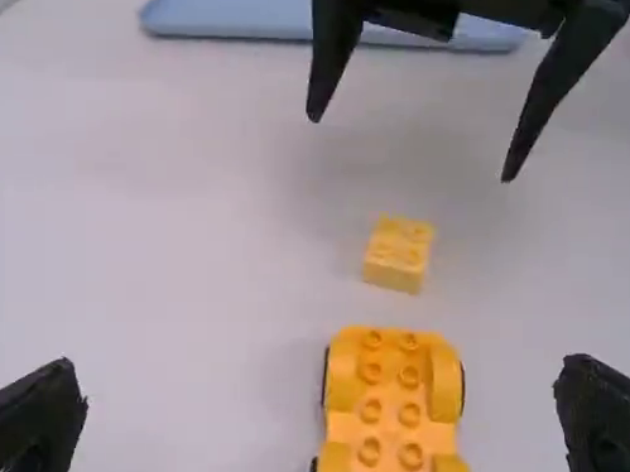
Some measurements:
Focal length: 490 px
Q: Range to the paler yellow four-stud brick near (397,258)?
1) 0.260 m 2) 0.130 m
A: 1) 0.260 m
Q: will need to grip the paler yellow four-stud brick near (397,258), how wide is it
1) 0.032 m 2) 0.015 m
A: 1) 0.032 m
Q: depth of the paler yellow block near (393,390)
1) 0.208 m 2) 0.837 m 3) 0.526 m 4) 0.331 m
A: 1) 0.208 m
